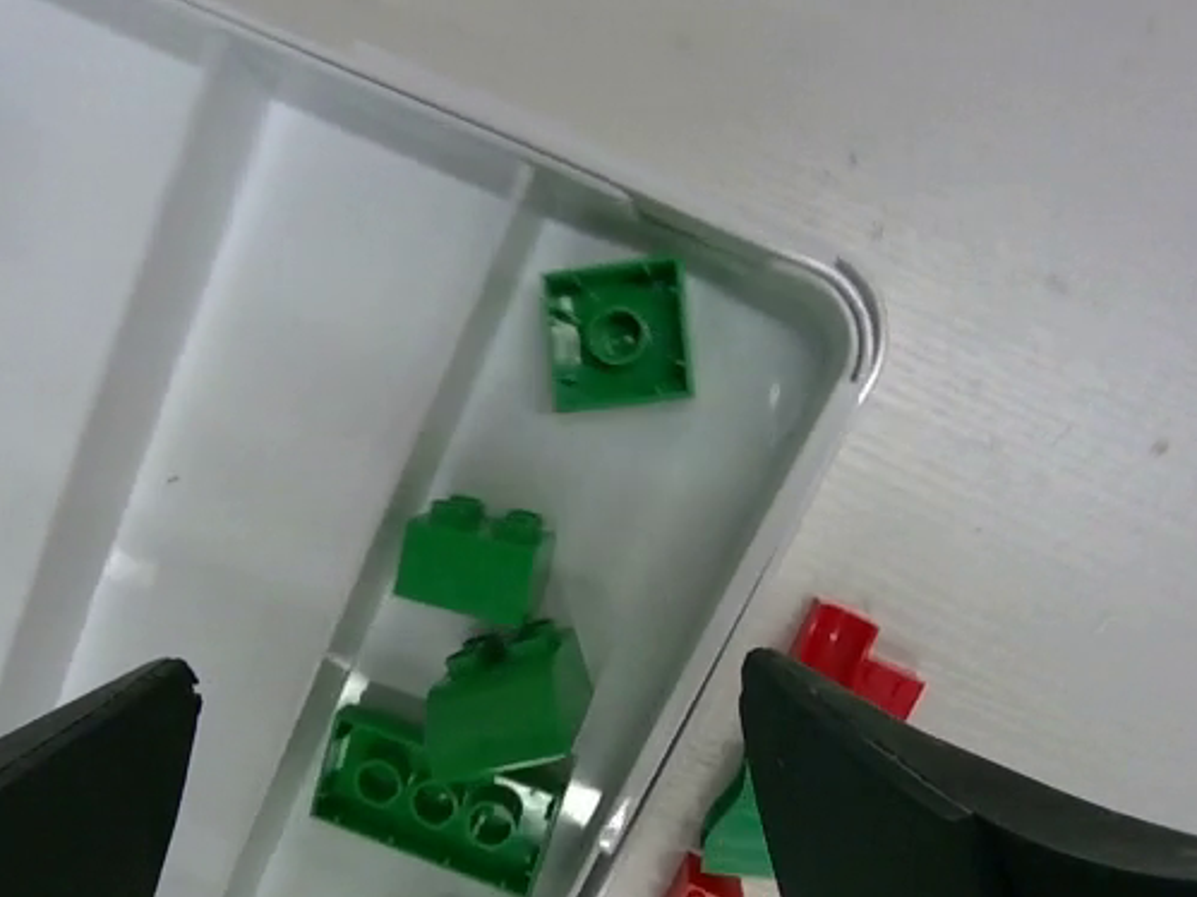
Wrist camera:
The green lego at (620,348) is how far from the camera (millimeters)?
Approximately 217 millimeters.
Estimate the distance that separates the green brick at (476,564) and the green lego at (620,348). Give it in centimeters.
Approximately 6 centimeters.
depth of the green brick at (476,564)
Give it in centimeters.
Approximately 22 centimeters.
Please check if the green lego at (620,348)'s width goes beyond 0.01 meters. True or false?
True.
